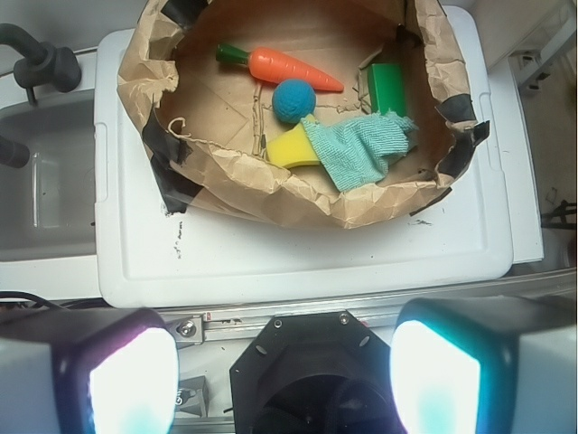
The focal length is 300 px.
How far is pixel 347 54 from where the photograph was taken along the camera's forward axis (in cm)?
30.6

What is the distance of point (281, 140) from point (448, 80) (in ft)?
0.46

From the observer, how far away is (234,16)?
0.30 m

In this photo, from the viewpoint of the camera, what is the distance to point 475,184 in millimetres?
294

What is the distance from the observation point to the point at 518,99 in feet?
0.99

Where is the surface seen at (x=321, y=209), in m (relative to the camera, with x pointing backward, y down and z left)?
(-0.182, -0.007, -0.029)

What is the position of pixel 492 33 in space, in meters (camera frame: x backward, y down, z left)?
(-0.277, -0.193, -0.224)

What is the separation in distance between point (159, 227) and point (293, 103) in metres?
0.17

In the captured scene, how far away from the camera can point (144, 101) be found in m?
0.20

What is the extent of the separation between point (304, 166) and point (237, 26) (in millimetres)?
166

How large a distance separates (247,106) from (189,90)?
64 mm

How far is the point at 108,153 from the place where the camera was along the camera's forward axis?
29.6 centimetres

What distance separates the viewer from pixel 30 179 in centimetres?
29.9

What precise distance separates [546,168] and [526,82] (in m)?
0.10

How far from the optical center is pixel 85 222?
295 mm

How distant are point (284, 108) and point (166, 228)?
161 mm

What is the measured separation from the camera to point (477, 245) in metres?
0.29

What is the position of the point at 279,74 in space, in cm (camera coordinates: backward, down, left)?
(-28.7, -14.3, -0.5)
